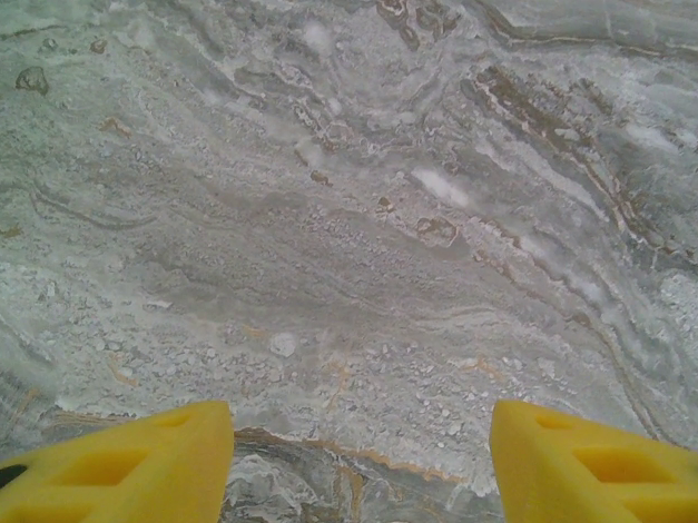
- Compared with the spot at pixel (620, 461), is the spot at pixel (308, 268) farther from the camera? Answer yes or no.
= Yes
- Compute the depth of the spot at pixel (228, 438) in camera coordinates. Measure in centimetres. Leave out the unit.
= 9.2
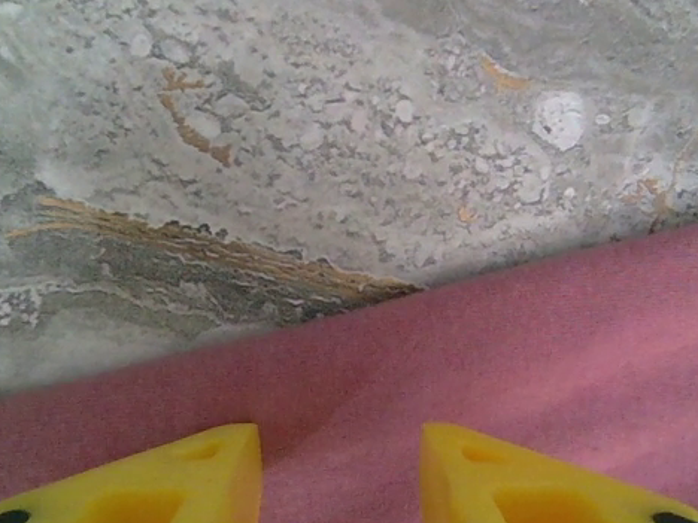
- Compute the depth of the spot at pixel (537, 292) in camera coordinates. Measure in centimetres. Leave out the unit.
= 10.3
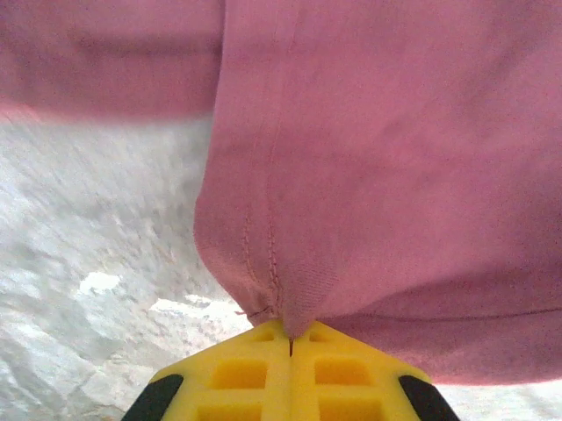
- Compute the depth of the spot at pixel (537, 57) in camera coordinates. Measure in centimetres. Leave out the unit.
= 13.5
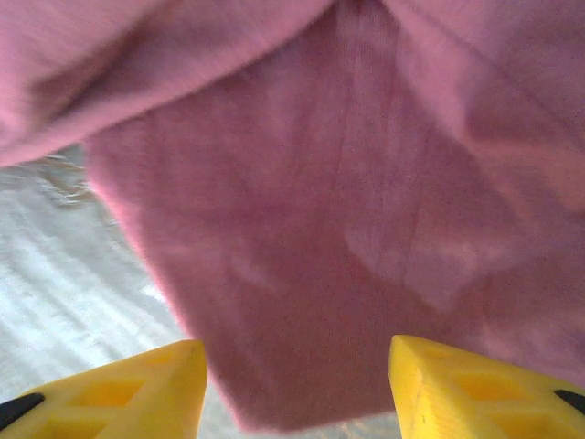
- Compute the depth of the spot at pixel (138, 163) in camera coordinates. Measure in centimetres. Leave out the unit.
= 10.9
